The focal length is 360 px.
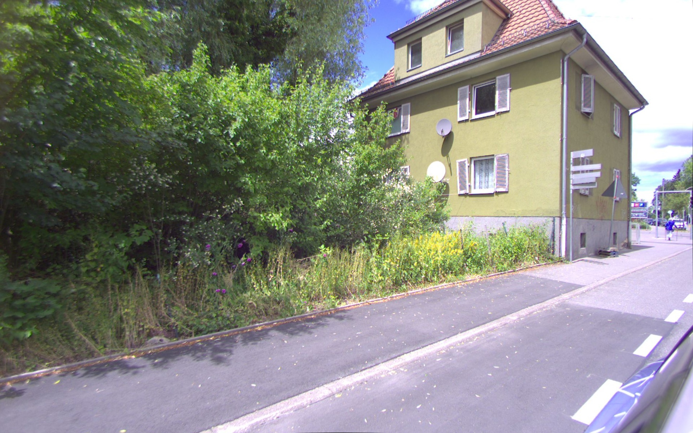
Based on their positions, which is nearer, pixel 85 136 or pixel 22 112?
pixel 22 112

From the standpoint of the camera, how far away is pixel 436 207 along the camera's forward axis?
11.9m

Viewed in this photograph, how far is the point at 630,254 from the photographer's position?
45.2ft

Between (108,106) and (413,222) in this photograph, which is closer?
(108,106)

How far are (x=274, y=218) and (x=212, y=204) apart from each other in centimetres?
151

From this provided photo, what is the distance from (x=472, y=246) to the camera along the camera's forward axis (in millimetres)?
8828

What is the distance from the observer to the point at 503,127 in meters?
12.7

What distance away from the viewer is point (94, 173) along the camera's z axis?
5.86 m

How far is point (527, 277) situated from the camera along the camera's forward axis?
8.38 meters

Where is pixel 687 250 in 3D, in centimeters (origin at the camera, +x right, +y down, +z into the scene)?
(1593, 167, 1650)

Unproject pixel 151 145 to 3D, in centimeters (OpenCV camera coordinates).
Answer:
(-246, -82, 461)

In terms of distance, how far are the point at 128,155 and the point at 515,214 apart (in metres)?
11.6

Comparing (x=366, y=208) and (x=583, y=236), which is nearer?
(x=366, y=208)

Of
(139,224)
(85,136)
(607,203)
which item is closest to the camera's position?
(85,136)

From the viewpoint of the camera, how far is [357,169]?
823 centimetres

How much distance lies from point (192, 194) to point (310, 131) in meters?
2.35

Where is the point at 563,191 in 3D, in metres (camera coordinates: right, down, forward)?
(7.01, -0.63, 11.30)

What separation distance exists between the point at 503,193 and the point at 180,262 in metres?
11.3

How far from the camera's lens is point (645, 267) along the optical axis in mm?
10782

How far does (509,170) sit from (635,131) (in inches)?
377

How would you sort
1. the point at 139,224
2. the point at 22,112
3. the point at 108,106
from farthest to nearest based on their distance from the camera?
1. the point at 139,224
2. the point at 108,106
3. the point at 22,112

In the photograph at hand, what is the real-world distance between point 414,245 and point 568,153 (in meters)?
7.52

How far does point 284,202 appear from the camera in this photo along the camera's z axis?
6293mm
